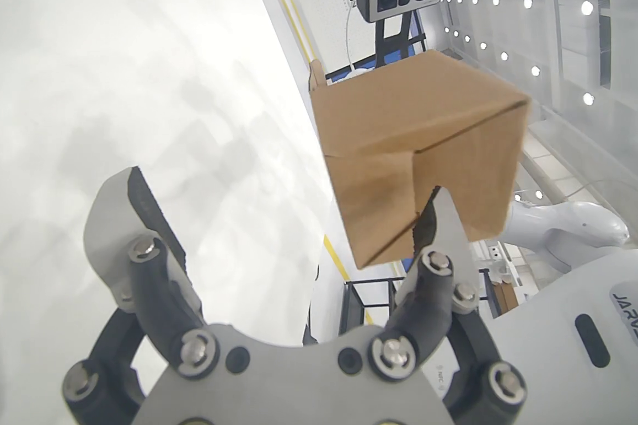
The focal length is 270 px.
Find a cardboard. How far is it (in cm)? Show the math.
Position in the image: (416, 124)
Edge pixels: (327, 166), (525, 124)
Apparent size = √((525 − 327)² + (166 − 124)²) = 202 px
Real size ≈ 7.9 cm
Distance from the camera = focal length × real size ÷ apparent size = 270 × 7.9 ÷ 202 = 10.6 cm
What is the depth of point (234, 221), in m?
0.354
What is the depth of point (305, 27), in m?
2.796
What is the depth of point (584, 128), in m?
3.806
